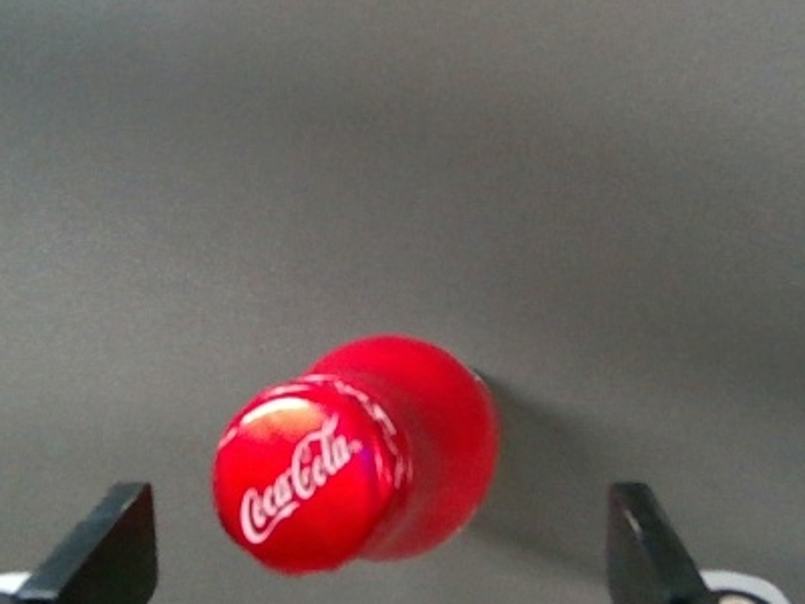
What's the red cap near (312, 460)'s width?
Around 2.6 cm across.

